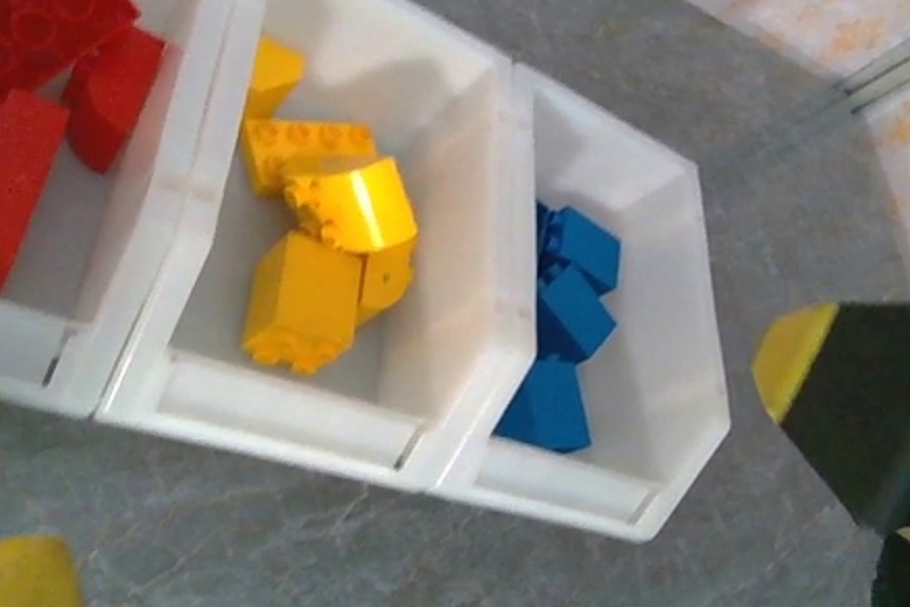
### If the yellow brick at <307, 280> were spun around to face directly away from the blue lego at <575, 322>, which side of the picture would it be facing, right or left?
left

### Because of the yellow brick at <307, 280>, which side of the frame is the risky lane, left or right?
left

